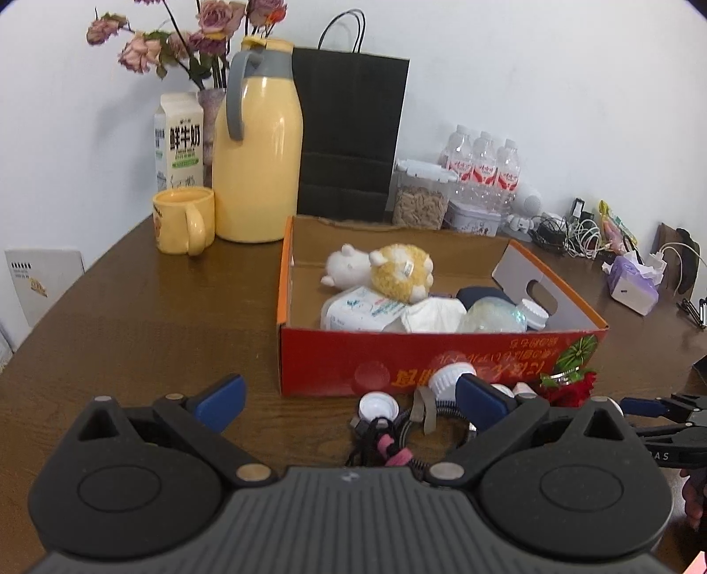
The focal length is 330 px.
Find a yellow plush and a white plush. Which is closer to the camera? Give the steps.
Yellow plush: at (401, 270), depth ≈ 29.1 cm
White plush: at (347, 266), depth ≈ 35.9 cm
Compare the depths: 29.1 < 35.9
Closer to the camera: yellow plush
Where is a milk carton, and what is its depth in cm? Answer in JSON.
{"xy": [180, 114], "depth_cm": 43.6}
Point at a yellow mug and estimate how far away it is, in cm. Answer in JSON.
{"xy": [182, 212], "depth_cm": 39.4}
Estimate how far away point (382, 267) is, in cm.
29.5
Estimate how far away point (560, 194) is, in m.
0.74
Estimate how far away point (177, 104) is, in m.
0.44
